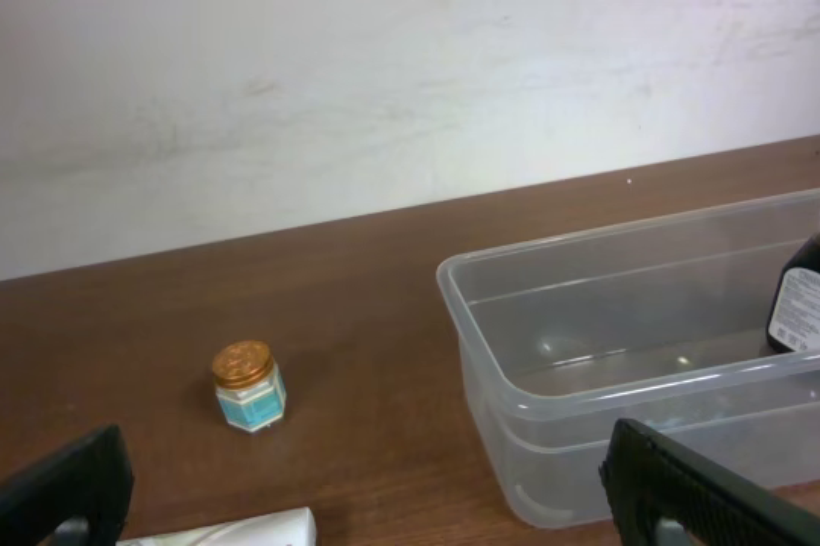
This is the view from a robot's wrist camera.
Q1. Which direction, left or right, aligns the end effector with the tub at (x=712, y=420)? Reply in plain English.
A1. From the hand's current position, the tub at (x=712, y=420) is to the right.

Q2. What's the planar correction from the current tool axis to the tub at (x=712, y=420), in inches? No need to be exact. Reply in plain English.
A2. To line the gripper up with the tub at (x=712, y=420) in its own frame, it should move 6in right and 3in down.

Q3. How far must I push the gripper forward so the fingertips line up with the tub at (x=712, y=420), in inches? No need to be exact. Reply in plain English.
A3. Depth-wise, along the approach, the tub at (x=712, y=420) lies in front of the fingers by 3in.

